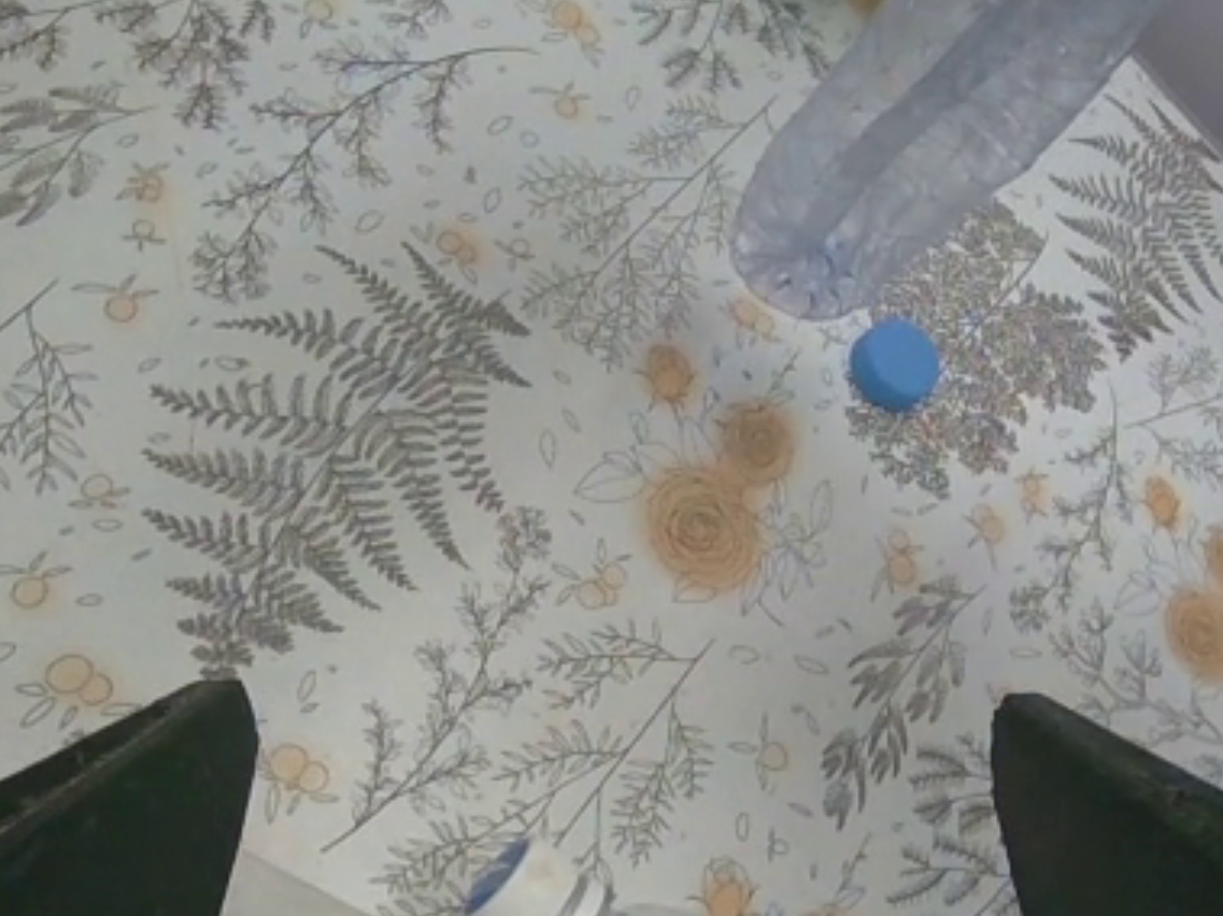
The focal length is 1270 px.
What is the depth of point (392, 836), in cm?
34.3
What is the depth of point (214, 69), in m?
0.398
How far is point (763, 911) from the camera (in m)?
0.380
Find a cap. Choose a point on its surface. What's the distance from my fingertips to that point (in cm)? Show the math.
Where the fingertips would meet: at (618, 720), depth ~ 14.9 cm
Cap: at (895, 362), depth ~ 46.1 cm
Ahead = object depth - fingertip depth = 46.1 - 14.9 = 31.2 cm
Right of the fingertips ~ 9.8 cm
Down from the fingertips ~ -9.2 cm
Total distance = sqrt(ahead**2 + right**2 + down**2) = sqrt(31.2**2 + 9.8**2 + (-9.2)**2) = 34.0 cm
